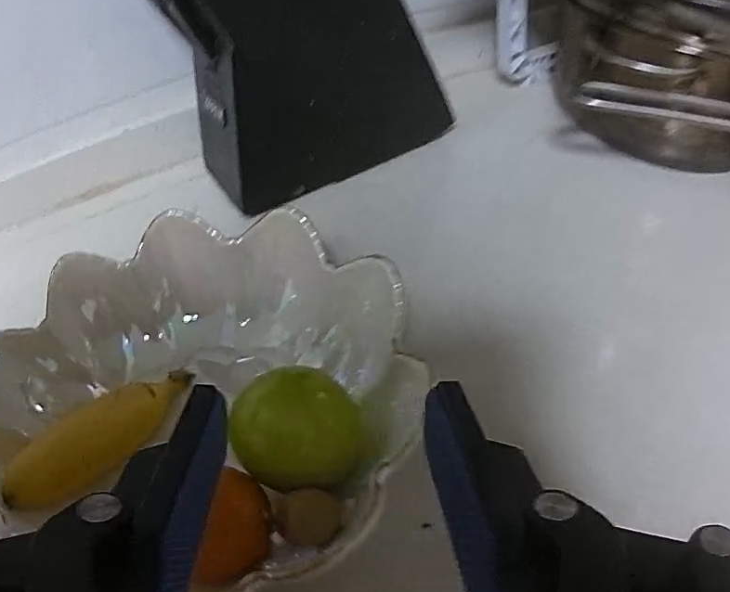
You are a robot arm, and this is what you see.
The estimated depth of the small brown kiwi at x=312, y=515 from the camera is 0.190m.
Along the camera's viewing axis, the black knife block at x=298, y=27 is 0.293m out.
From the camera's viewpoint, the closer of pixel x=556, y=300 and the green round fruit at x=295, y=427 is the green round fruit at x=295, y=427.
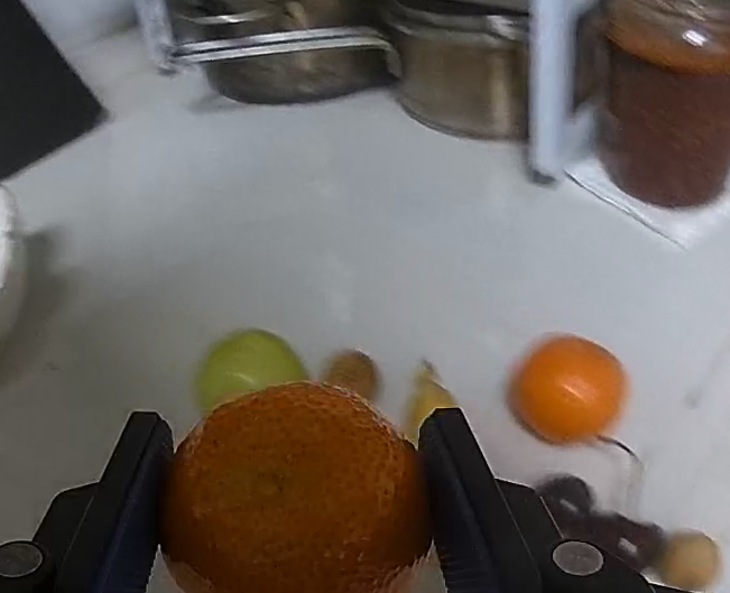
The estimated depth of the smaller green apple at x=250, y=366 from the camera is 0.274m.
Along the camera's viewing axis, pixel x=489, y=500 is 0.095m out.
From the camera's viewpoint, the closer of pixel x=556, y=49 and pixel x=501, y=508 is pixel x=501, y=508.
